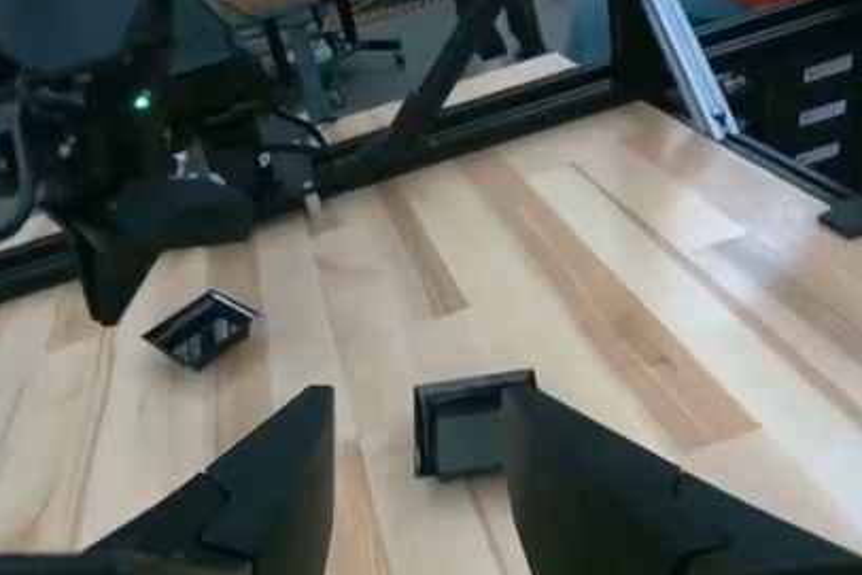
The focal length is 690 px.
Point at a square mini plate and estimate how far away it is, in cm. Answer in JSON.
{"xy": [207, 327], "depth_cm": 47.1}
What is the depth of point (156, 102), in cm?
33.1
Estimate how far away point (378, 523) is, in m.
0.320
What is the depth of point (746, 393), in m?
0.323
